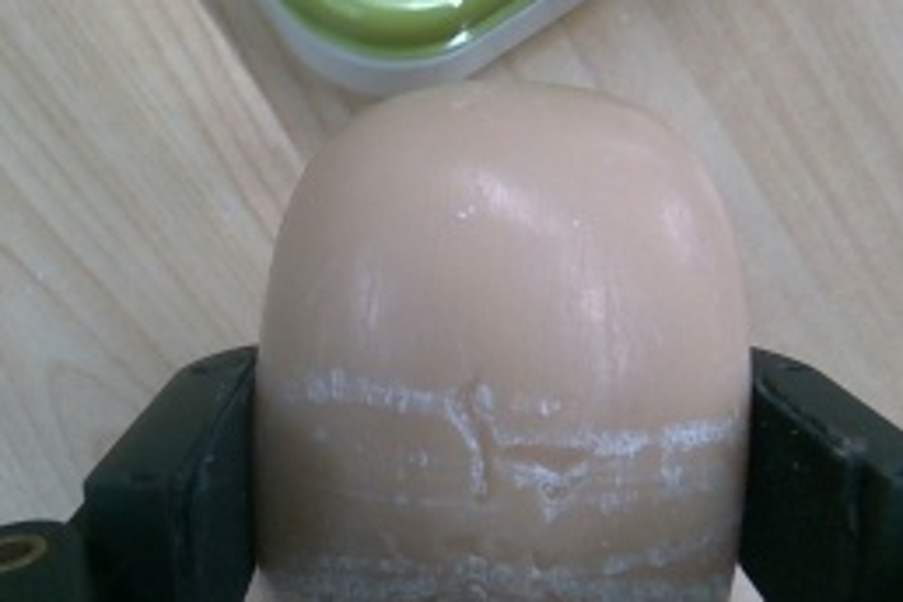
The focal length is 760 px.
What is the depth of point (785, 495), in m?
0.081
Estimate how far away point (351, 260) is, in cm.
7.8
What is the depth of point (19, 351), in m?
0.139
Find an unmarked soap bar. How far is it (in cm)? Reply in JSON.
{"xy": [502, 428], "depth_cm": 7.5}
